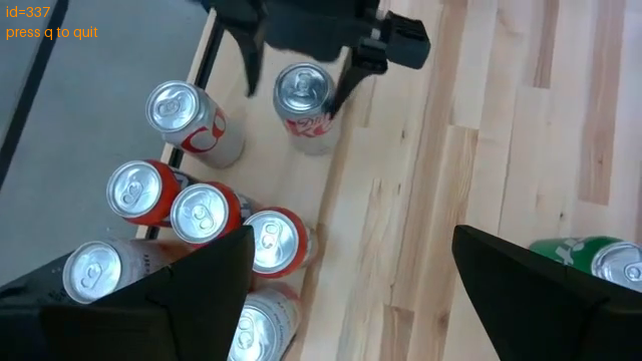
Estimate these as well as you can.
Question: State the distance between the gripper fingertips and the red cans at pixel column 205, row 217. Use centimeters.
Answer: 22.1 centimetres.

